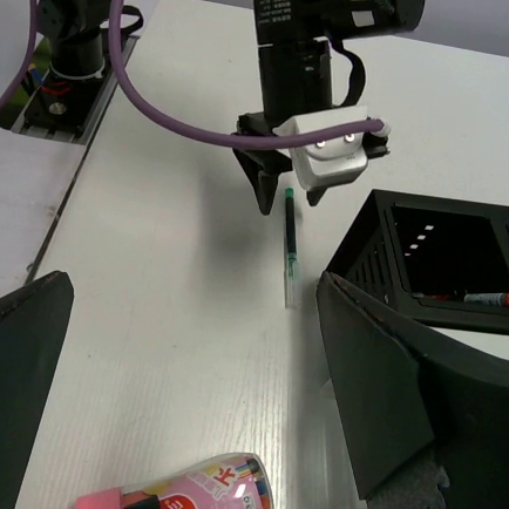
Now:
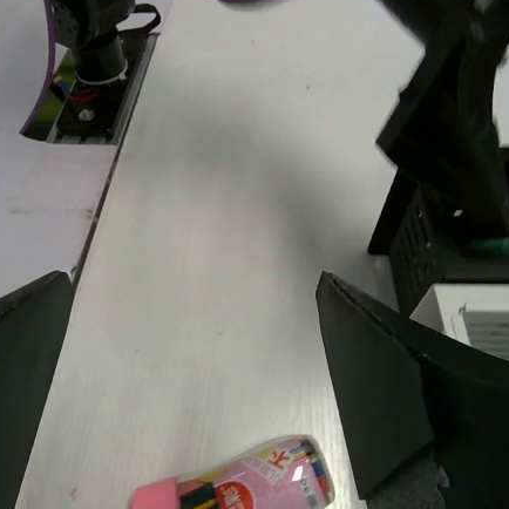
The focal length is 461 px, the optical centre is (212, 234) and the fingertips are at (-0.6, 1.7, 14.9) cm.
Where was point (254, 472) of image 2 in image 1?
[199, 487]
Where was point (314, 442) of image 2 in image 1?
[259, 461]
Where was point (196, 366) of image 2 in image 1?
[147, 377]
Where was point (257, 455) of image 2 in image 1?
[203, 471]
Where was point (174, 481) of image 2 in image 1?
[118, 492]
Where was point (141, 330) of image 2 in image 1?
[93, 336]
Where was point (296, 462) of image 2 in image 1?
[240, 480]
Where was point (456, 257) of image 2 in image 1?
[408, 298]
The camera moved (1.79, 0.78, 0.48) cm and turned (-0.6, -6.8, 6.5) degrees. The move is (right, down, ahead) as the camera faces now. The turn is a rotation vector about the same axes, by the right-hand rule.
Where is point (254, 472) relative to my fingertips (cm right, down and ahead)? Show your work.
Match in image 1: (199, 487)
Lens distortion: small
With the camera's turn undone = (199, 487) rotated by (0.6, 6.8, -6.5) degrees = (282, 479)
Parallax in x = 282 - 254 = 28 px
Pixels from centre = 282 - 212 = 70 px
Depth = (focal length * move right - pixels from centre * move ahead) / parallax = (461 * 1.79 - 70 * 0.48) / 28 = (825.19 - 33.6) / 28 = 791.59 / 28 = 28.3 cm
Right of the camera = (x - centre x) * depth / focal length = (254 - 212) * 28.3 / 461 = 2.6 cm
Down from the camera = (y - centre y) * depth / focal length = (472 - 234) * 28.3 / 461 = 14.6 cm
From the fingertips = (right, down, depth) - fingertips = (2.6, 14.6, 28.3) - (-0.6, 1.7, 14.9) = (3.2, 12.9, 13.4) cm
Between the fingers? no
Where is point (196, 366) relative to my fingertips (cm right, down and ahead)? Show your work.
Match in image 1: (147, 377)
Lens distortion: small
With the camera's turn undone = (147, 377) rotated by (0.6, 6.8, -6.5) degrees = (218, 374)
Parallax in x = 218 - 196 = 22 px
Pixels from centre = 218 - 212 = 6 px
Depth = (focal length * move right - pixels from centre * move ahead) / parallax = (461 * 1.79 - 6 * 0.48) / 22 = (825.19 - 2.88) / 22 = 822.31 / 22 = 37.4 cm
Right of the camera = (x - centre x) * depth / focal length = (196 - 212) * 37.4 / 461 = -1.3 cm
Down from the camera = (y - centre y) * depth / focal length = (366 - 234) * 37.4 / 461 = 10.7 cm
From the fingertips = (right, down, depth) - fingertips = (-1.3, 10.7, 37.4) - (-0.6, 1.7, 14.9) = (-0.7, 9.0, 22.5) cm
Between the fingers? no
